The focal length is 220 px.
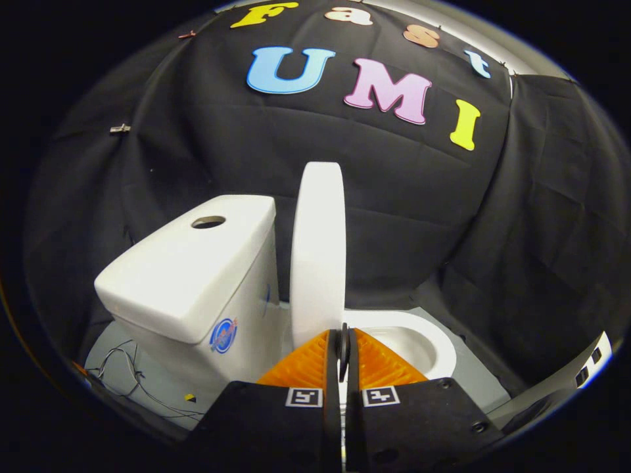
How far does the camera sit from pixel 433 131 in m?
0.723

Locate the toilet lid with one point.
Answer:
(316, 253)

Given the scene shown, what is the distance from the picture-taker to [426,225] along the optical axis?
0.922 meters

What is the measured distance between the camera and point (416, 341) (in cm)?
49.0

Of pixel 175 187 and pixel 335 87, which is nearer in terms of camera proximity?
pixel 335 87

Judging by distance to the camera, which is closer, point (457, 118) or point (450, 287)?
point (457, 118)

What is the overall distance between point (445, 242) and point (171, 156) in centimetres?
139.6

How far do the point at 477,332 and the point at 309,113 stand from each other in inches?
57.31

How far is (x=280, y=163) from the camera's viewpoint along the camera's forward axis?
74.6 centimetres

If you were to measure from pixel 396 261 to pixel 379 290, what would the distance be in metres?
0.218

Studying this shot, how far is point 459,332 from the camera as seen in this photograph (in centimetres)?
88.8

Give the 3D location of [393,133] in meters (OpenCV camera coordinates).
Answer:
(0.293, -0.473, 0.722)

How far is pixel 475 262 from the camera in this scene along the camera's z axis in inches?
36.03

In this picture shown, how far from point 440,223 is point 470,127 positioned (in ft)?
1.994

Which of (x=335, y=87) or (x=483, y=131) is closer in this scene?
(x=335, y=87)

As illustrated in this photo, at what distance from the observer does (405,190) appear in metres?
0.832

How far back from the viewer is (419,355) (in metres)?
0.461

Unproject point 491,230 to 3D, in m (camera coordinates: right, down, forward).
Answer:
(0.902, -0.046, 0.838)
